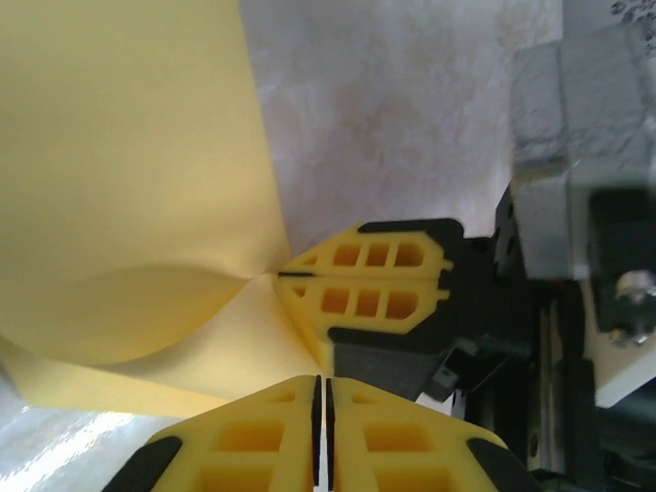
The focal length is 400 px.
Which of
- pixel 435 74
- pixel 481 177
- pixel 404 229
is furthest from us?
pixel 481 177

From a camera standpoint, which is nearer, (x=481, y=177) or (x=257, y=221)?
(x=257, y=221)

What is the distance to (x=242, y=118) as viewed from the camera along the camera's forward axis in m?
0.147

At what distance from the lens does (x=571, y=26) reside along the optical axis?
1.657 ft

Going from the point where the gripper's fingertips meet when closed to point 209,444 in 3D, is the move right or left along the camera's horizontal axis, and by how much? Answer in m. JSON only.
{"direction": "left", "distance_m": 0.018}

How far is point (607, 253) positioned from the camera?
6.9 centimetres

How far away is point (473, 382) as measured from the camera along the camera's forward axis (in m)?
0.132

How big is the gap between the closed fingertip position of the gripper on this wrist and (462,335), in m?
0.047

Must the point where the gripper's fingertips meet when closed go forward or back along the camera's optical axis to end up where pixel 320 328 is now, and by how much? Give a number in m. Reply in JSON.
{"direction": "forward", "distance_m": 0.040}

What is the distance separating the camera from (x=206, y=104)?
13.6cm

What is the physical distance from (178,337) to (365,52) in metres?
0.159

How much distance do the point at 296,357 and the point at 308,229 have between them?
55mm

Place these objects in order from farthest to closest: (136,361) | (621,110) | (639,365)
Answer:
(136,361), (639,365), (621,110)

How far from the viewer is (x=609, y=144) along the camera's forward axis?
6.6 cm

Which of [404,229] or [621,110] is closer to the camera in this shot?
[621,110]

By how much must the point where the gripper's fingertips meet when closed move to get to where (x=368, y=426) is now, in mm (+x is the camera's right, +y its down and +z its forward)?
(7, -3, -24)

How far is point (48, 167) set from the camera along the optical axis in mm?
104

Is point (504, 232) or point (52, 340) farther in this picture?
point (504, 232)

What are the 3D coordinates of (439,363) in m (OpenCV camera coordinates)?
(0.035, 0.034, 0.118)

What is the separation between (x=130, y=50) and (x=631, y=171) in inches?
5.00

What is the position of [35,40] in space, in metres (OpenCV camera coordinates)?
(-0.072, -0.053, 0.100)

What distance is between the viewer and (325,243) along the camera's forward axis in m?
0.157

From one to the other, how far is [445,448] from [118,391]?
0.323 feet

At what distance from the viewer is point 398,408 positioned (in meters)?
0.074

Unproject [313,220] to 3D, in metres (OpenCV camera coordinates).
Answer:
(-0.004, -0.013, 0.178)
